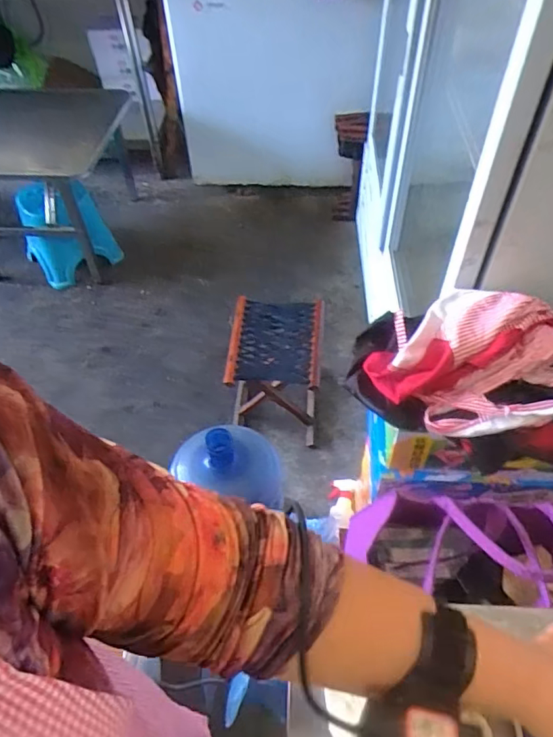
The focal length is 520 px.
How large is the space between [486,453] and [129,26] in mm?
1907

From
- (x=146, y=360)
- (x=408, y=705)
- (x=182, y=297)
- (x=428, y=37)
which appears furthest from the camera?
(x=182, y=297)

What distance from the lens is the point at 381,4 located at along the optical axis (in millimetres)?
1896

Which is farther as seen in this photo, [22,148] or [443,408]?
[22,148]

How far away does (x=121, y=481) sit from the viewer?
26.5 centimetres

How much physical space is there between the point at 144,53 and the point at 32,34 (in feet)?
1.655

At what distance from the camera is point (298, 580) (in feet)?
1.077

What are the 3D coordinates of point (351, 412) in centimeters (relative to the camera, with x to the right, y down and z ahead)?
(23.1, 13.4, 160.8)

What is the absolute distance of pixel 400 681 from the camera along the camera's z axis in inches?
12.69

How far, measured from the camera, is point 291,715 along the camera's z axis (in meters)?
0.574

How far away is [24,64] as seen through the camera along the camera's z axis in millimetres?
2056

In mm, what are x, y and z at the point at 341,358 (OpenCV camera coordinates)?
(211, -31, 1708)

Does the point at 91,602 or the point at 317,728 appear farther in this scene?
the point at 317,728

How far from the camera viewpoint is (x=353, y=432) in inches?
61.21

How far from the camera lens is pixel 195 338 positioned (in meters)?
1.785

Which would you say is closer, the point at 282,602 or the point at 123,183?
the point at 282,602

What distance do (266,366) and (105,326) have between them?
0.752 metres

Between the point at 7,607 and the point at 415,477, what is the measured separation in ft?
2.398

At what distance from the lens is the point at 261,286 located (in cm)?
195.2

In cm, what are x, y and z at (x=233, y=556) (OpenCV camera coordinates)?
(-2.6, 11.2, 31.1)

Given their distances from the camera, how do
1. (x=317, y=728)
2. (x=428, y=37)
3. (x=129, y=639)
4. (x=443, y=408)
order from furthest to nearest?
1. (x=428, y=37)
2. (x=443, y=408)
3. (x=317, y=728)
4. (x=129, y=639)

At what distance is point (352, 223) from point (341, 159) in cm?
28.9

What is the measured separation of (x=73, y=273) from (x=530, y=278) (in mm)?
1534
